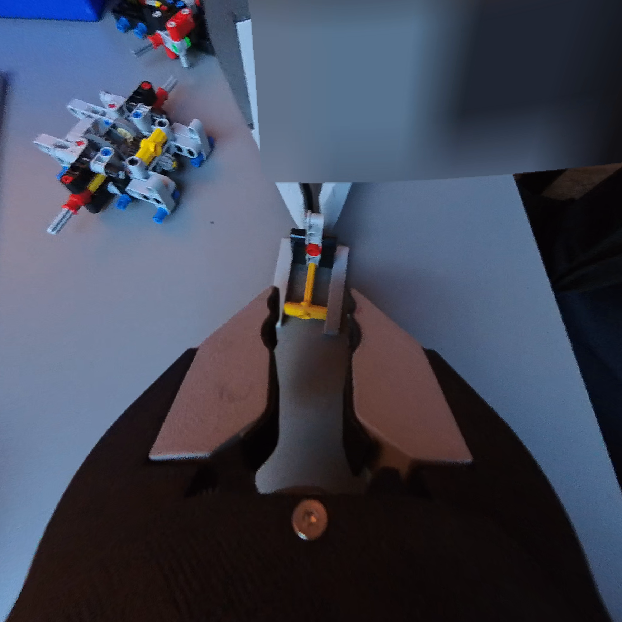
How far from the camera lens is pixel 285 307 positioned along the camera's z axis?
0.524ft

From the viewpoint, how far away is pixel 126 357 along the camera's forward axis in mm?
156

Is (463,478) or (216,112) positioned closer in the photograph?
(463,478)

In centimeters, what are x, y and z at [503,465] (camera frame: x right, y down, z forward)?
(4.1, 3.3, 6.1)

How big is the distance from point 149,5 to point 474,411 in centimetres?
32.7

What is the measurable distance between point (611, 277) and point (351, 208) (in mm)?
165

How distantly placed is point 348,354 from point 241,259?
0.086m

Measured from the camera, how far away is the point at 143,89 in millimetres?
183

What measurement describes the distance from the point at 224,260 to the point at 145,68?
0.174m

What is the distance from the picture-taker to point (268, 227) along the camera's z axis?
0.605 ft

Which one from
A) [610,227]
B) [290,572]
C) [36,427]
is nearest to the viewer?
[290,572]

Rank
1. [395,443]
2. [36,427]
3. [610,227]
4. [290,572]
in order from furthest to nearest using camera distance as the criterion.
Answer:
[610,227] > [36,427] > [395,443] > [290,572]

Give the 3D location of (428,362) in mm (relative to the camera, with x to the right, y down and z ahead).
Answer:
(36, 16, 88)

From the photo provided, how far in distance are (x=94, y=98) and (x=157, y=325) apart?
0.181m

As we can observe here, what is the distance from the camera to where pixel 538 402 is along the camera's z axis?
0.512 ft

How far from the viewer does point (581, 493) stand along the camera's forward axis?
0.466 feet

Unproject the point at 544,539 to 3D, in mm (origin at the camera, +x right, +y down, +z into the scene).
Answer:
(41, 40, 49)

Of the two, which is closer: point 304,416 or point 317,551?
point 317,551

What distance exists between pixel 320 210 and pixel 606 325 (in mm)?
210

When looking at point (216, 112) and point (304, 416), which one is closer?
point (304, 416)

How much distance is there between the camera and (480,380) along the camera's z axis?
159 millimetres

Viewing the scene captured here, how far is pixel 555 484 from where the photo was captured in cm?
14.3

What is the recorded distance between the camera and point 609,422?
0.661 feet
